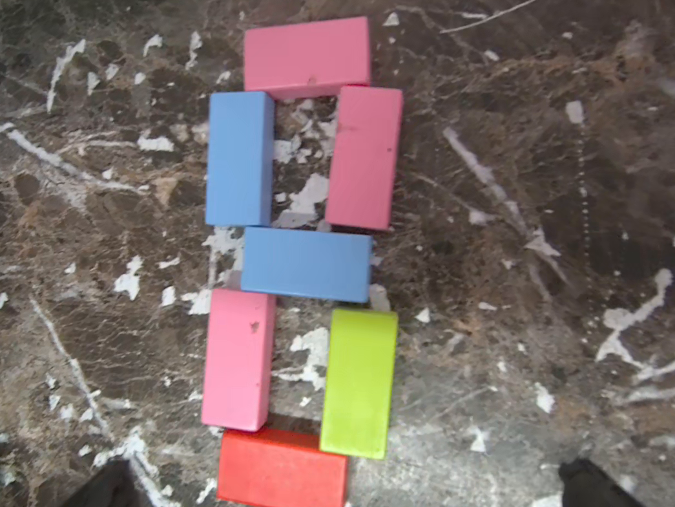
is the green block seen at 357,378 thinner than 4 centimetres across
Return a boolean.
True

Report the depth value at the pink block seen at 301,61.
Around 20.6 centimetres.

the depth at the green block seen at 357,378?
The depth is 19.6 centimetres.

how long the pink block seen at 301,61 is?
Maybe 6.1 centimetres.

How far off is the red block seen at 275,470 from whoever took this picture?
Close to 20.3 centimetres.

